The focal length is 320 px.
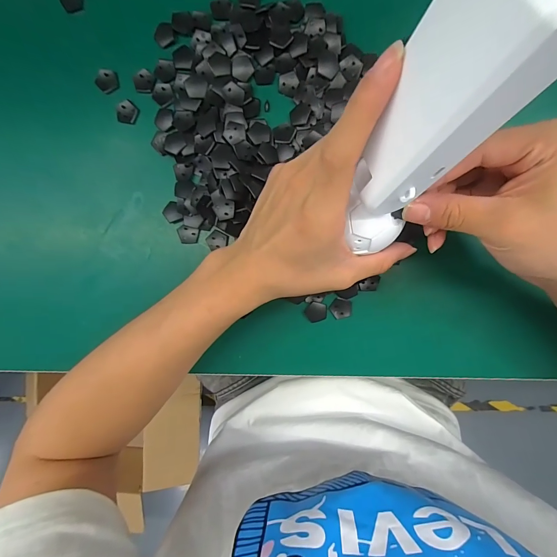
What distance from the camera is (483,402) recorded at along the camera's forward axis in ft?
3.213

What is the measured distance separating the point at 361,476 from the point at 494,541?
0.299 feet

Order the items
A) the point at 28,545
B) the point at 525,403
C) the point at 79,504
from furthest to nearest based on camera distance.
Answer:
1. the point at 525,403
2. the point at 79,504
3. the point at 28,545

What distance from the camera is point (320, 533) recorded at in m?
0.193

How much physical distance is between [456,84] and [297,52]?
20.3 centimetres

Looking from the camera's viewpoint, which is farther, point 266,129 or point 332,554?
point 266,129

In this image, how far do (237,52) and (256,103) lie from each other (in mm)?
42

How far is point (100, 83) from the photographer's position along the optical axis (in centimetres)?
28.4

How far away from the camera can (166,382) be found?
0.836 feet

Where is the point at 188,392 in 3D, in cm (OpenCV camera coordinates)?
(-27.6, 35.5, 98.7)

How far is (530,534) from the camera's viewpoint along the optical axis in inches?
8.14

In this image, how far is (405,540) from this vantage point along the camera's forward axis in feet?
0.630

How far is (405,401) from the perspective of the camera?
0.364 metres

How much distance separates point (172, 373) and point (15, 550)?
0.122 m

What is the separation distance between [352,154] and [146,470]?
1038 millimetres

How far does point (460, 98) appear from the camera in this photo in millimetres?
105

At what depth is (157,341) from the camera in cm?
23.4

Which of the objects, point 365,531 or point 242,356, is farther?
point 242,356

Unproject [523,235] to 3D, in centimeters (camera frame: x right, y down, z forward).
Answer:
(13.4, -2.4, 16.4)

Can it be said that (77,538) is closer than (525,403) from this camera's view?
Yes

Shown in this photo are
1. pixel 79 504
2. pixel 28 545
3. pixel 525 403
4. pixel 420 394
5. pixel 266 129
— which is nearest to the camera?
pixel 28 545

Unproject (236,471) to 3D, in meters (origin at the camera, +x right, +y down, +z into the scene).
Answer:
(-0.040, 0.186, 0.302)

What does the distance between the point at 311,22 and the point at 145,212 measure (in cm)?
20.8
